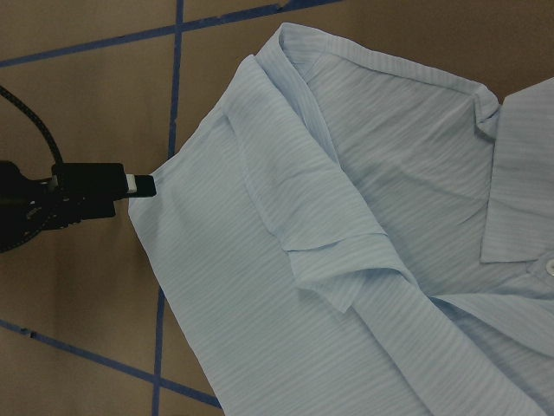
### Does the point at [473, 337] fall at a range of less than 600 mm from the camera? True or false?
True.

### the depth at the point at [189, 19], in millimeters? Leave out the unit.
429

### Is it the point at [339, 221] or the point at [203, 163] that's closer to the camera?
point at [339, 221]

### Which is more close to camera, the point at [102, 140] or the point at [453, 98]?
point at [453, 98]

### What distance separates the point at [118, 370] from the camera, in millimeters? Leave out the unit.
471

